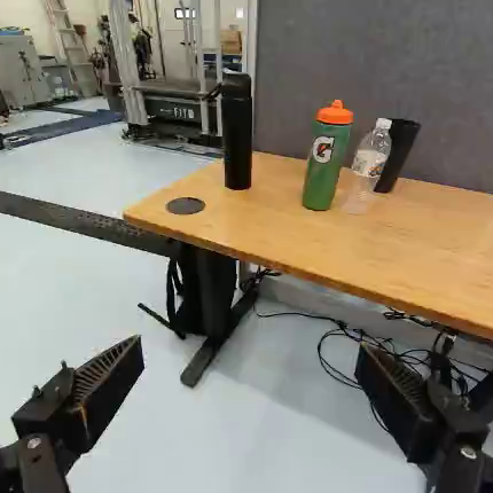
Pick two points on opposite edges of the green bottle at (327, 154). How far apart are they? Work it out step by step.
Real size ≈ 7.0 cm
Edge pixels: (311, 151), (343, 158)
Apparent size = √((343 - 311)² + (158 - 151)²) = 33 px
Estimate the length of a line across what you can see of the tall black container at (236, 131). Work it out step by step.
Real size ≈ 6.7 cm
Edge pixels: (222, 131), (251, 131)
Apparent size = 251 - 222 = 29 px
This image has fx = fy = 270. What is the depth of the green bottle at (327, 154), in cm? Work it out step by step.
Distance = focal length × real size / apparent size = 270 × 7.0 / 33 = 57.3 cm
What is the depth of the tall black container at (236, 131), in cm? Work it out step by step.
Distance = focal length × real size / apparent size = 270 × 6.7 / 29 = 62.4 cm
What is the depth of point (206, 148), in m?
3.070
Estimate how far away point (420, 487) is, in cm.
76.9
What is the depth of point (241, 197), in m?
0.693
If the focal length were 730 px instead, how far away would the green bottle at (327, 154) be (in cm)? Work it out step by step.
Distance = focal length × real size / apparent size = 730 × 7.0 / 33 = 154.8 cm
